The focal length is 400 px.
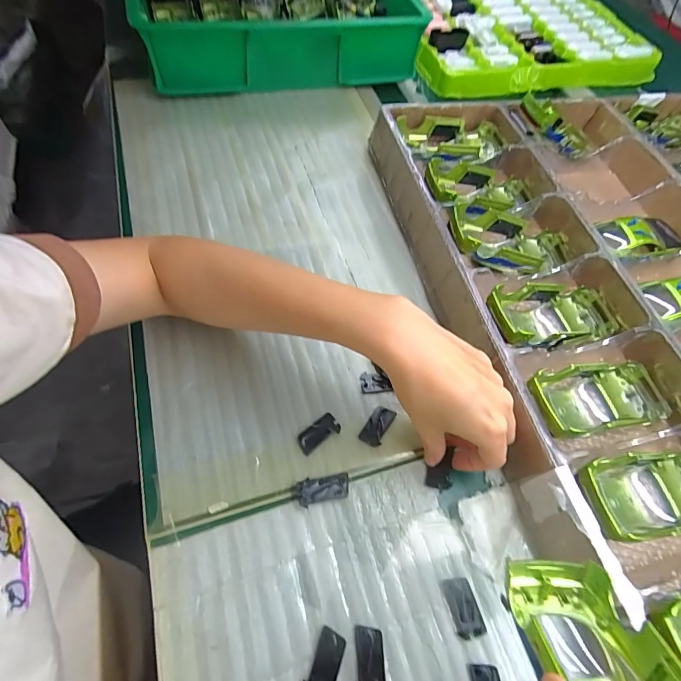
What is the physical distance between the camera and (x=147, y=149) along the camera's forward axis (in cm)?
45.1

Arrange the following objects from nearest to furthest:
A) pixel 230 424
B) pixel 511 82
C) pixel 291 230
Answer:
pixel 230 424 → pixel 291 230 → pixel 511 82

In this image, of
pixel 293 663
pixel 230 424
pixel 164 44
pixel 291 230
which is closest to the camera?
pixel 293 663

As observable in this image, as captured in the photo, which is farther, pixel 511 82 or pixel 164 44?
pixel 511 82

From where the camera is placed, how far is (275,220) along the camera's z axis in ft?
1.39

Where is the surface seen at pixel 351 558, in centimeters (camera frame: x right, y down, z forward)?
(0.8, 14.6, 26.9)

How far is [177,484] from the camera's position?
284mm

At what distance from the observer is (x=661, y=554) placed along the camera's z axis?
11.34 inches

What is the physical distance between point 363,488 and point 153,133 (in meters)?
0.46

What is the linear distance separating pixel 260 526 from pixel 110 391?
974mm

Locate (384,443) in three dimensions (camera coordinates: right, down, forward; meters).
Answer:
(0.034, 0.080, 0.312)

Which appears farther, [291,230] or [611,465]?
[291,230]

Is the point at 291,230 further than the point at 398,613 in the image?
Yes

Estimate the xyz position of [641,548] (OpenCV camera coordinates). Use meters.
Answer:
(0.217, 0.150, 0.290)

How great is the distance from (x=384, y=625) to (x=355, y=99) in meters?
0.58

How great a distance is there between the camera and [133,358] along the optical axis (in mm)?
321

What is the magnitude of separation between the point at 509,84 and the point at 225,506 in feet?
2.21

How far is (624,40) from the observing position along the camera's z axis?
0.69 meters

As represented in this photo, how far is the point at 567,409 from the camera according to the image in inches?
13.13

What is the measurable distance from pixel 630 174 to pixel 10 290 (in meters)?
0.62

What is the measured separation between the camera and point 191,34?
440 millimetres

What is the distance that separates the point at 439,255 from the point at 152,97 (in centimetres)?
41.8

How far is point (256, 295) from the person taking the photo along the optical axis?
0.878 feet
